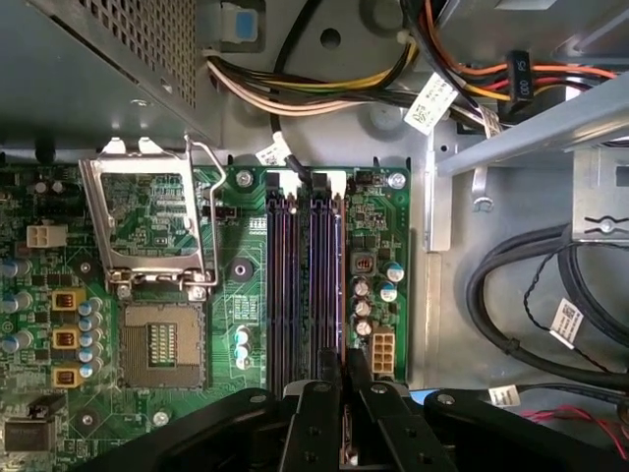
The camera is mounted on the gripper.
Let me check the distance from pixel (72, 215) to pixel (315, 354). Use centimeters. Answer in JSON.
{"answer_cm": 13.3}
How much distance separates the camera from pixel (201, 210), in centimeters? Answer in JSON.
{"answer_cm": 17.7}
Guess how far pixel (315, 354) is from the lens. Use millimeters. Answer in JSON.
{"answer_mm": 181}
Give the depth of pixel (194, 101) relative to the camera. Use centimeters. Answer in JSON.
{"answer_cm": 14.8}
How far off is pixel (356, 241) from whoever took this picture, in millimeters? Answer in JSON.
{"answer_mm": 185}
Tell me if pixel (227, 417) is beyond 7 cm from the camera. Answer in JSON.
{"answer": true}
